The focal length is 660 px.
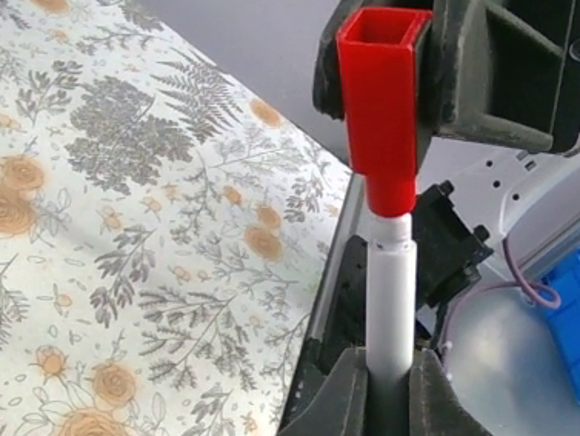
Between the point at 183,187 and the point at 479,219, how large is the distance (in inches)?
10.09

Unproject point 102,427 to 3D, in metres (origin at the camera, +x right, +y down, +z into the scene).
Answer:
(-0.108, 0.123, 0.401)

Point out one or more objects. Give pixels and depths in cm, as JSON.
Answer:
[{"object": "red cap", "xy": [380, 105], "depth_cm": 10.0}, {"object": "white pen", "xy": [391, 315], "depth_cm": 11.7}]

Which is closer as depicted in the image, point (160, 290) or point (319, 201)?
point (160, 290)

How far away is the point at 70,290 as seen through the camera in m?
0.457

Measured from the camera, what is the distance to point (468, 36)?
0.106 meters

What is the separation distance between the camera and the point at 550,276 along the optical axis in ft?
2.837

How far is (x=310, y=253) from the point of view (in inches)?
25.47

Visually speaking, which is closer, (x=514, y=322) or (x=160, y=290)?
(x=160, y=290)

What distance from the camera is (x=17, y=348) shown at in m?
0.407

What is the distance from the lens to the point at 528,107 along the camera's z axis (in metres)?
0.160

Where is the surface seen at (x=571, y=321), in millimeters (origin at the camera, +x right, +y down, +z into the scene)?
(367, 134, 814)

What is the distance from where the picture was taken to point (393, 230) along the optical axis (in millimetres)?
113

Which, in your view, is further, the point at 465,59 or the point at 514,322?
the point at 514,322

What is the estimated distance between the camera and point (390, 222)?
4.45 inches

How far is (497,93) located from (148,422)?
33.8 cm

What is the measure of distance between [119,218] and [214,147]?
16.8 cm

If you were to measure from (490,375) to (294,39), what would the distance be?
456mm
